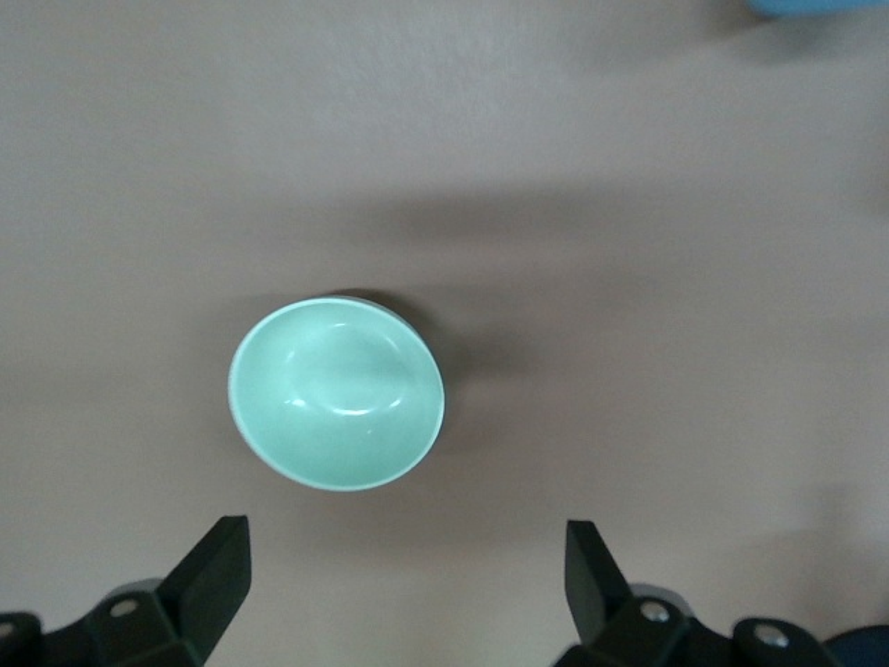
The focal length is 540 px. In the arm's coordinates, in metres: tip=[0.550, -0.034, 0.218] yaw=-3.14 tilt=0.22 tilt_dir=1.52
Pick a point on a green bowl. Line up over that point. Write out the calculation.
Green bowl: at (338, 389)
Spot straight below the gripper: (432, 316)
Error right in the image ≈ -0.069 m
Error up in the image ≈ -0.053 m
Image right, in the arm's axes = (cos(yaw), sin(yaw)) = (cos(-3.14), sin(-3.14)) = (-1.000, -0.002)
Image up, in the arm's axes = (-sin(yaw), cos(yaw)) = (0.002, -1.000)
Move = error right × image right + error up × image up = -0.069 × (-1.000, -0.002) + (-0.053) × (0.002, -1.000) = (0.069, 0.053) m
New position = tip + move = (0.550, -0.034) + (0.069, 0.053) = (0.619, 0.019) m
Length of the move = √(0.069² + 0.053²) = 0.087 m
Already lined up (within 0.02 m)? 0.087 ≥ 0.02, so no
